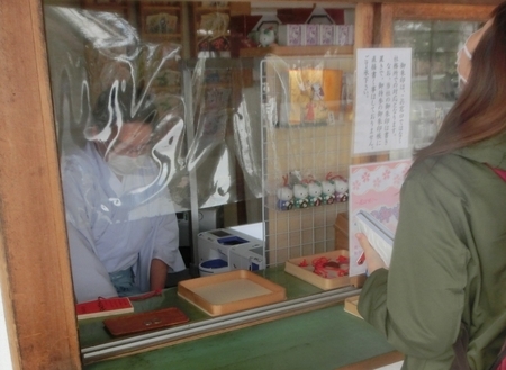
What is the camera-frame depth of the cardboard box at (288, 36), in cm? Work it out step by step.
Edge pixels: (277, 34), (302, 34)
Real span across the line of sight ≈ 9.4 cm
Apparent span = 302 − 277 = 25 px
Focal length ≈ 520 px
Depth = focal length × real span ÷ apparent span = 520 × 9.4 ÷ 25 = 195.5 cm
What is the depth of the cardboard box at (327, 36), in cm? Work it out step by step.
Edge pixels: (326, 24), (326, 45)
Real span across the line of sight ≈ 8.1 cm
Apparent span = 45 − 24 = 21 px
Depth = focal length × real span ÷ apparent span = 520 × 8.1 ÷ 21 = 200.6 cm
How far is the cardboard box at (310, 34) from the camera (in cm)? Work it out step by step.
Edge pixels: (310, 24), (310, 45)
Real span across the line of sight ≈ 8.3 cm
Apparent span = 45 − 24 = 21 px
Depth = focal length × real span ÷ apparent span = 520 × 8.3 ÷ 21 = 205.5 cm
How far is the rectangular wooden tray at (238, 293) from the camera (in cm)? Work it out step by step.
Edge pixels: (189, 302), (279, 285)
Real span across the line of sight ≈ 28.6 cm
Apparent span = √((279 − 189)² + (302 − 285)²) = 92 px
Depth = focal length × real span ÷ apparent span = 520 × 28.6 ÷ 92 = 161.7 cm
